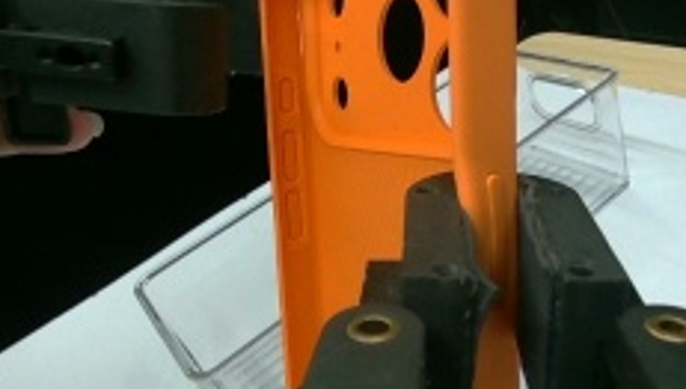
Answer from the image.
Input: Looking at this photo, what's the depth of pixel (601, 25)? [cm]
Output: About 144.8 centimetres
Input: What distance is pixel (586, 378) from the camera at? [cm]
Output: About 7.1 centimetres
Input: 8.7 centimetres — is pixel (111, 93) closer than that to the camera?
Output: No
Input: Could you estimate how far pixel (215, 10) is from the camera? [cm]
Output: About 14.9 centimetres
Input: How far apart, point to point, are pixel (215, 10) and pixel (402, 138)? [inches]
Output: About 2.5 inches
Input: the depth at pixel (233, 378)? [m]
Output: About 0.277 metres
